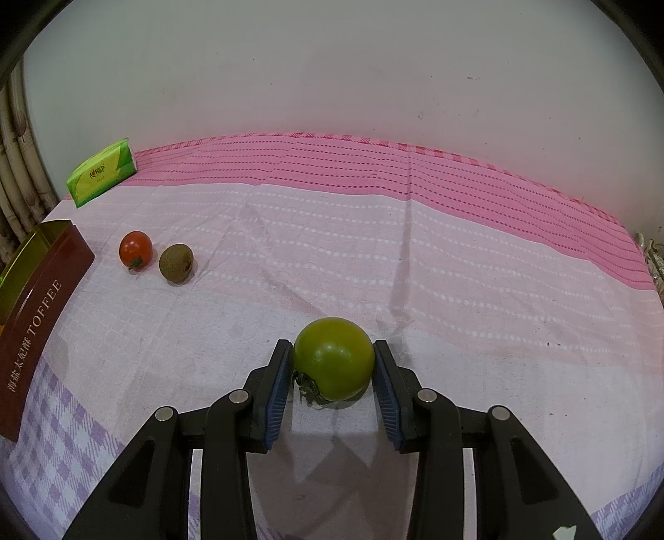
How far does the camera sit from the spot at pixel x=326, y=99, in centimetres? I'd estimate 28.3 centimetres.
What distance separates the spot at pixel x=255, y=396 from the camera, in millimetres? It's roughly 77 millimetres from the lens.
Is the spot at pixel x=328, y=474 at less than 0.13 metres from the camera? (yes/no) yes
